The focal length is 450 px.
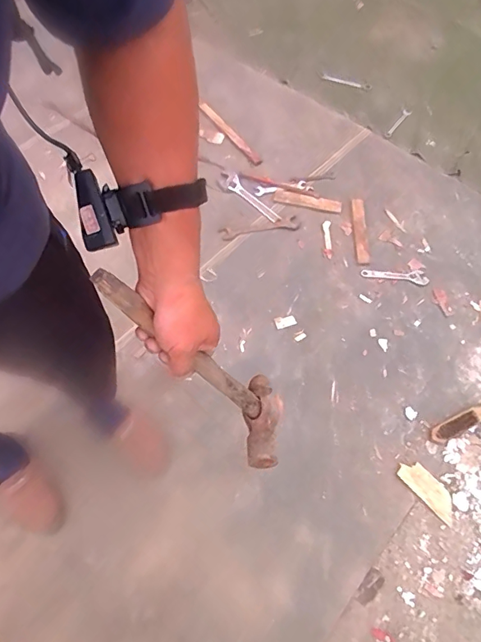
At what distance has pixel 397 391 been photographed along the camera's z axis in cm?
113.0

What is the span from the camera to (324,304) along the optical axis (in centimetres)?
127.1

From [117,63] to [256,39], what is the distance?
1.91 m

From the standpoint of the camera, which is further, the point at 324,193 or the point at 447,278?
the point at 324,193

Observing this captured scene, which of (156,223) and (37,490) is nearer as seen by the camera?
(156,223)

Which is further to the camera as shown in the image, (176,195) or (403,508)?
(403,508)

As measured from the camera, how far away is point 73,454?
40.36 inches

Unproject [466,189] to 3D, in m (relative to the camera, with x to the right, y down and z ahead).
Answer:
(0.757, -0.441, 1.493)

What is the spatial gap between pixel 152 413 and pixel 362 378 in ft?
1.76

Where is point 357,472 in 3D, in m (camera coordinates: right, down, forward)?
(0.274, 0.353, 1.040)

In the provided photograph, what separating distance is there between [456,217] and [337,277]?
471mm

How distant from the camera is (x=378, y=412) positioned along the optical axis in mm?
1104

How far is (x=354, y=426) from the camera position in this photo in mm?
1093

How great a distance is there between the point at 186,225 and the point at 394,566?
35.61 inches

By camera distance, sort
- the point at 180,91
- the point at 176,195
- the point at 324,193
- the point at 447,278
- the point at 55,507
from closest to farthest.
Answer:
the point at 180,91 → the point at 176,195 → the point at 55,507 → the point at 447,278 → the point at 324,193

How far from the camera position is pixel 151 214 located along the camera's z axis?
1.288 ft

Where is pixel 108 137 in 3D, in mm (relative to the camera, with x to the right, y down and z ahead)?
(-110, -153, 375)

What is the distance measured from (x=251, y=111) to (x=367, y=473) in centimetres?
133.5

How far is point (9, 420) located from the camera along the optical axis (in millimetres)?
1027

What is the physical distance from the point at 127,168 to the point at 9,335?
39.8cm

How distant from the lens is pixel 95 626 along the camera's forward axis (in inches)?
35.34

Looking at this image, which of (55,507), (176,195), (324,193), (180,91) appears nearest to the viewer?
(180,91)

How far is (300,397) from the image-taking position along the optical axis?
44.47 inches
